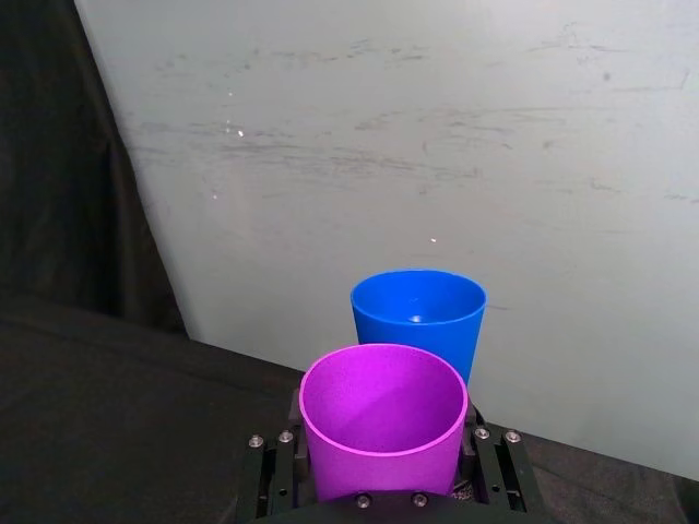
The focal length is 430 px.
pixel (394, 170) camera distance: 58 centimeters.
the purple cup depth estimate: 16 centimeters.
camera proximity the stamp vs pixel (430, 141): Can't see any stamp.
